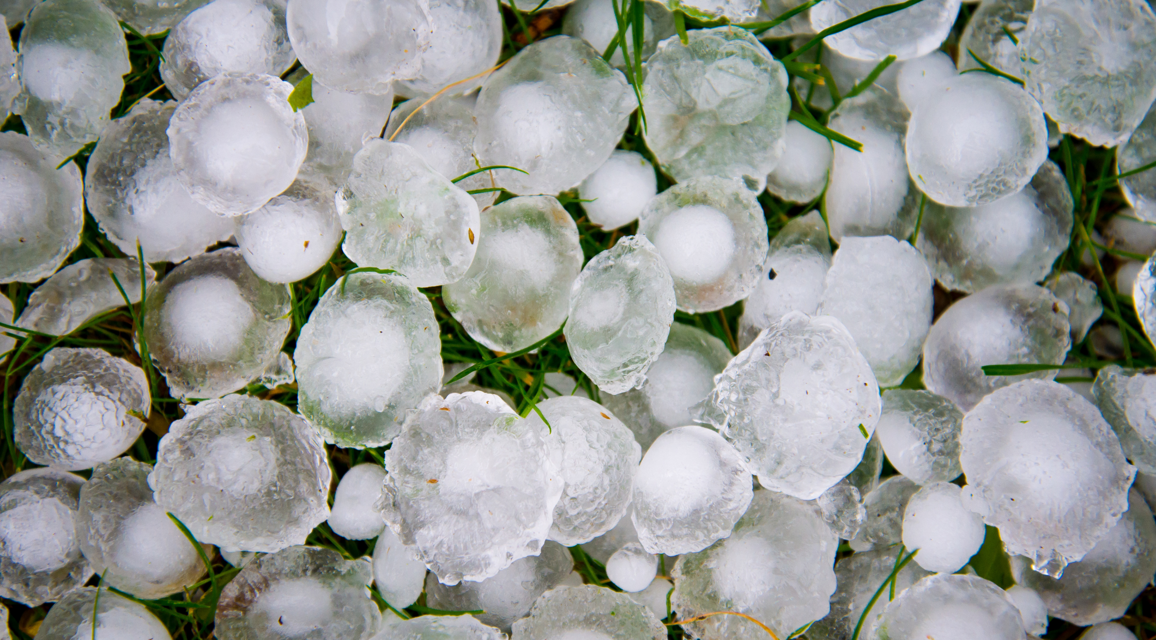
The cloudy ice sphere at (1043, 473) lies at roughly 14 centimeters from the camera.
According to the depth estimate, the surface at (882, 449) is 16 centimeters from the camera.
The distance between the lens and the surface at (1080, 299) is 17 centimeters.
